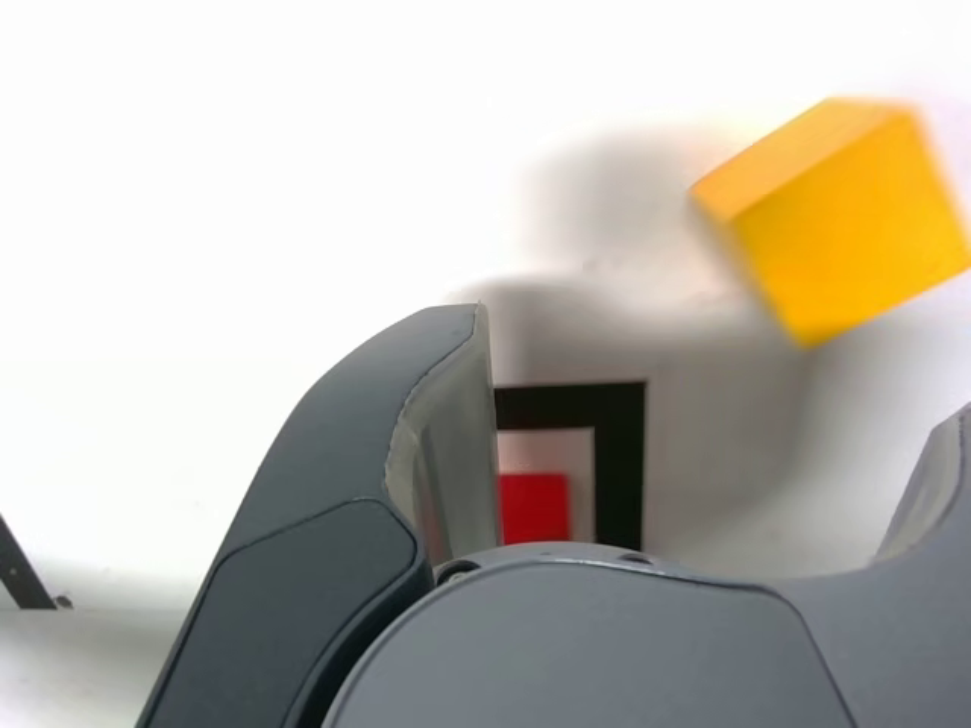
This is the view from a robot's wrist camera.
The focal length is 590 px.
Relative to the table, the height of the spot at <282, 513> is twelve centimetres.
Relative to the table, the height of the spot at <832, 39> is zero centimetres.
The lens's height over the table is eighteen centimetres.
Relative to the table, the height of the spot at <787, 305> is four centimetres.
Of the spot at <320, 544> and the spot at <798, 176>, the spot at <320, 544> is higher.
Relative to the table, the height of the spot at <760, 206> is four centimetres.
